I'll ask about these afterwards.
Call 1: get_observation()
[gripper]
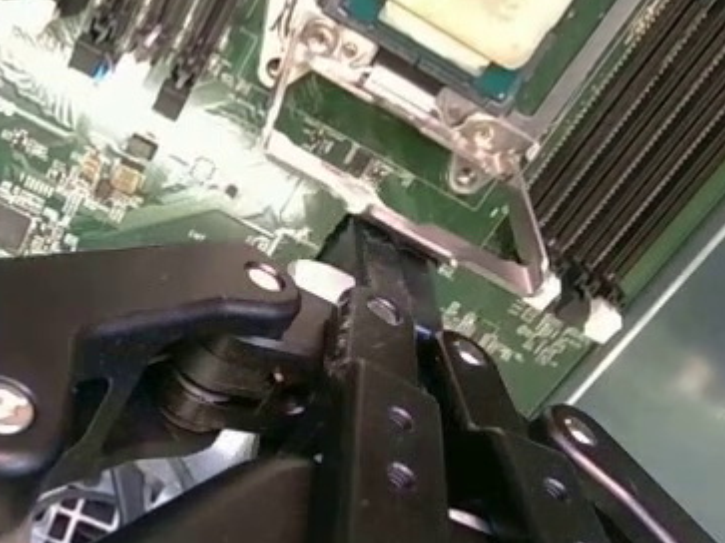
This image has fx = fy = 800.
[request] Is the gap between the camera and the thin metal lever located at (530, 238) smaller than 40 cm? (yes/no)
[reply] yes
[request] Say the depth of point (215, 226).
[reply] The depth is 21.3 cm.
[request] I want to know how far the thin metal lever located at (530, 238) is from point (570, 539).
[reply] About 12.6 cm, straight-line.
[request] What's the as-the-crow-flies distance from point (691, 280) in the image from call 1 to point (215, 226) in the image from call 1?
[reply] About 12.8 cm, straight-line.
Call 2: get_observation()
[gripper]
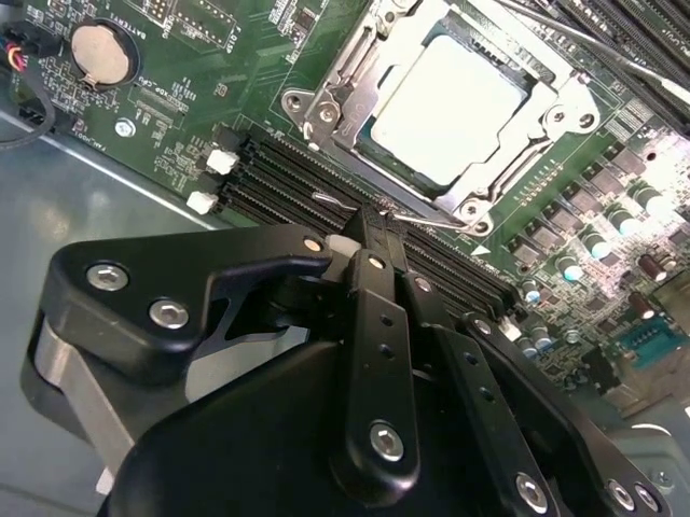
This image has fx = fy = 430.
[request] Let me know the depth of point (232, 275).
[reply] About 8.8 cm from the camera.
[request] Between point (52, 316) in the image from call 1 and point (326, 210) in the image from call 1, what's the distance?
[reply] They're about 13.3 cm apart.
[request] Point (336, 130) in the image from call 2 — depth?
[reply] Its depth is about 15.9 cm.
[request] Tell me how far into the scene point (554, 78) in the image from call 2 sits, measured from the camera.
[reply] About 14.9 cm.
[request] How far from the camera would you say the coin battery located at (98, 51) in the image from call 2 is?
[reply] Close to 14.9 cm.
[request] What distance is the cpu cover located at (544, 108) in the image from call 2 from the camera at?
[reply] Its depth is about 15.0 cm.
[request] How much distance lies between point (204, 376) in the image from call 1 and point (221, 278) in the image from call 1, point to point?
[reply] I'd say 1.4 cm.
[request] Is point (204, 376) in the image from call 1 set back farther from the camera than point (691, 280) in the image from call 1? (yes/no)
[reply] no
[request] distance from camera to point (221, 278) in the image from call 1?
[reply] Roughly 11.0 cm.
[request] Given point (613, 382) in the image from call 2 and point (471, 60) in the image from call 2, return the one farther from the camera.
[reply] Point (613, 382) in the image from call 2 sits farther back.
